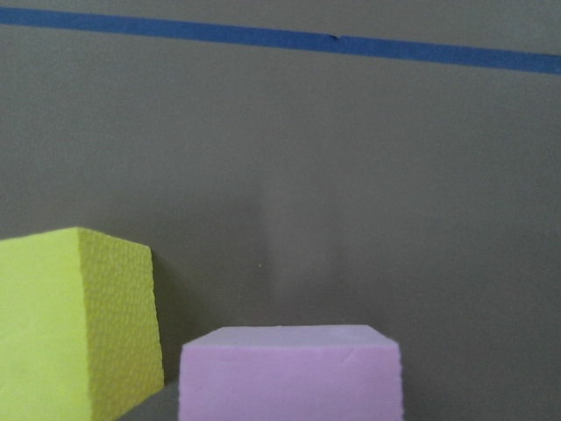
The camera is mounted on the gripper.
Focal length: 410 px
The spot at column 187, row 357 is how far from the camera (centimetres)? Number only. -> 11.8
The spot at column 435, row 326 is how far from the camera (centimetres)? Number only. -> 17.3
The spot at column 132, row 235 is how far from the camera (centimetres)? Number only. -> 18.7
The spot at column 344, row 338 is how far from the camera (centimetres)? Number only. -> 13.3
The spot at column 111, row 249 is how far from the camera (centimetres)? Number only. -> 14.7
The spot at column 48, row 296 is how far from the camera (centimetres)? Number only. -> 12.4
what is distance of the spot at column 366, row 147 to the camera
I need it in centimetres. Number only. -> 18.9
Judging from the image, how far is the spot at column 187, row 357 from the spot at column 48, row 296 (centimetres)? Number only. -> 4.7
